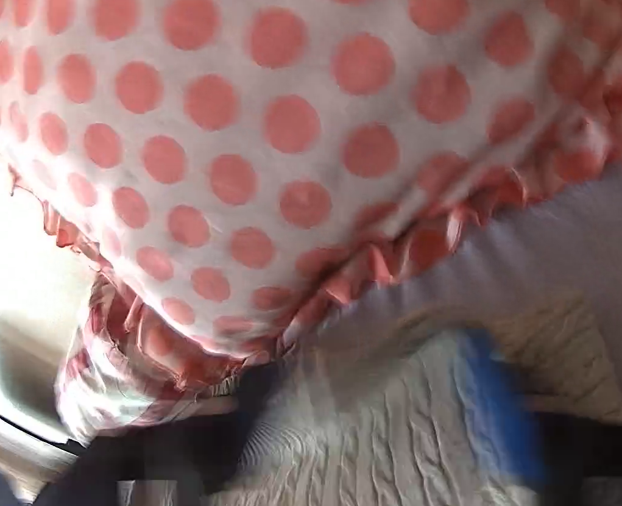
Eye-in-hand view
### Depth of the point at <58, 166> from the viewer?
20.1 cm

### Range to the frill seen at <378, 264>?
25.0 cm

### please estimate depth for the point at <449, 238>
21.8 cm

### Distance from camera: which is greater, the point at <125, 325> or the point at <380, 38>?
the point at <125, 325>

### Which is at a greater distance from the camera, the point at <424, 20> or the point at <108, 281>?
the point at <108, 281>

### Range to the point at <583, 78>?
14.9 cm

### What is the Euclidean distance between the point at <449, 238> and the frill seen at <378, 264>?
5.3 cm

